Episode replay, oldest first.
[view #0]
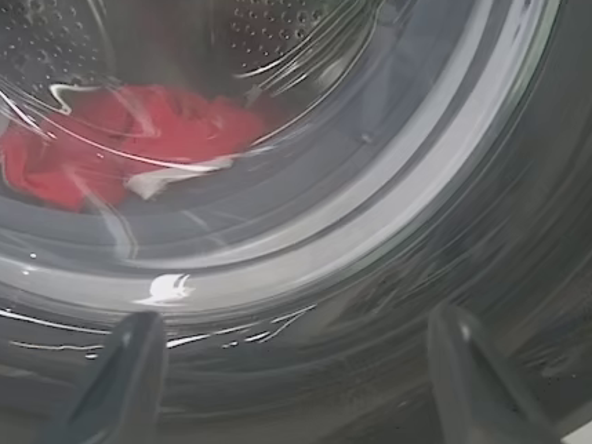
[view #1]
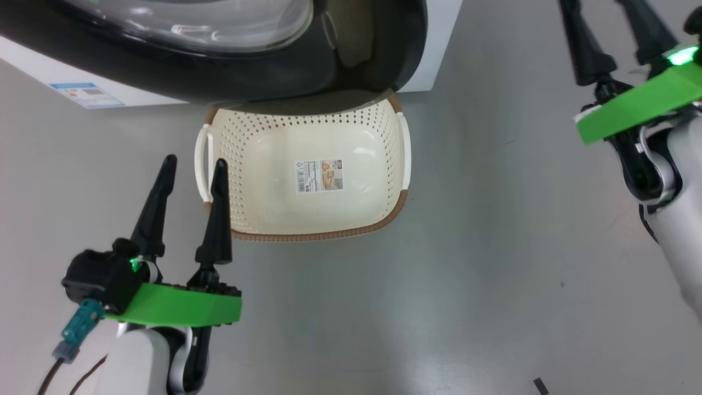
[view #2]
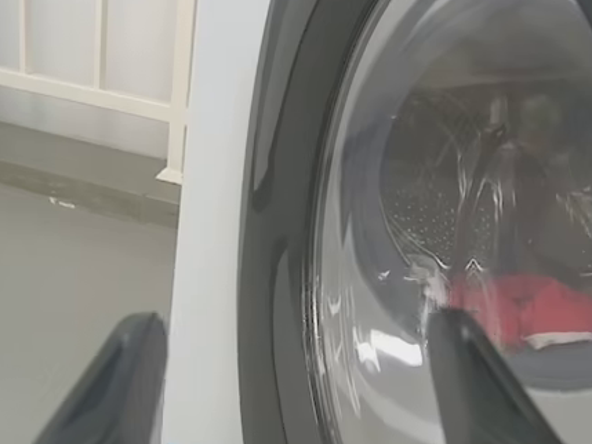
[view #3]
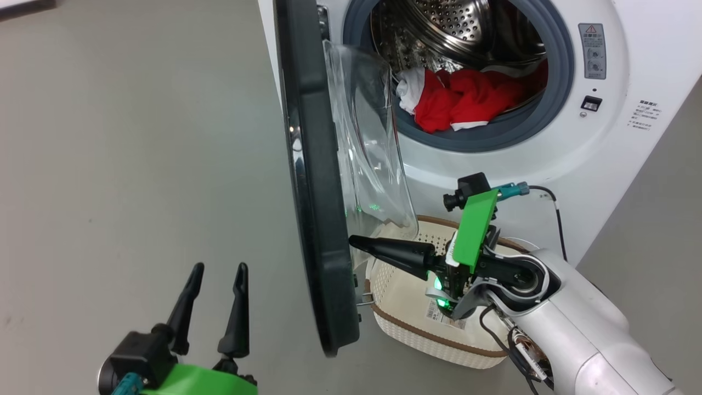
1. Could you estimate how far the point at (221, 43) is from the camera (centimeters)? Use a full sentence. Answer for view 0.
In camera coordinates, the point at (221, 43) has a depth of 35.0 cm.
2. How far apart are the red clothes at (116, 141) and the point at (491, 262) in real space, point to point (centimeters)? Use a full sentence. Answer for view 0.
Measured in 3D, the distance from the red clothes at (116, 141) to the point at (491, 262) is 20.2 cm.
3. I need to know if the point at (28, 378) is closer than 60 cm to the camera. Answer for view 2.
No.
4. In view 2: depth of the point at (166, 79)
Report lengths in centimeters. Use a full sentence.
The point at (166, 79) has a depth from the camera of 137.3 cm.
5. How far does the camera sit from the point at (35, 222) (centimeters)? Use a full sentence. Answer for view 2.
The camera sees the point at (35, 222) at a depth of 138.1 cm.
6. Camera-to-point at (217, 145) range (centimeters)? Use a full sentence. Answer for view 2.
Measured from the camera, the point at (217, 145) is 52.9 cm away.
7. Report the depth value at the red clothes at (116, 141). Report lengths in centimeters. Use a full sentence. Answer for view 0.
The red clothes at (116, 141) appear at a camera distance of 36.0 cm.
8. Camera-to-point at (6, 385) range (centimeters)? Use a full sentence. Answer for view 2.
The distance between the lens and the point at (6, 385) is 93.4 cm.
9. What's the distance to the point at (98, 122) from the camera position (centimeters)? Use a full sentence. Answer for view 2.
The scene depth at the point at (98, 122) is 149.1 cm.
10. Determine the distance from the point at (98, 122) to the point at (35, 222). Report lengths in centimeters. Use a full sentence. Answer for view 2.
The distance separating the point at (98, 122) and the point at (35, 222) is roughly 26.8 cm.
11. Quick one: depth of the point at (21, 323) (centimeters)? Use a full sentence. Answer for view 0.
The point at (21, 323) appears at a camera distance of 31.2 cm.
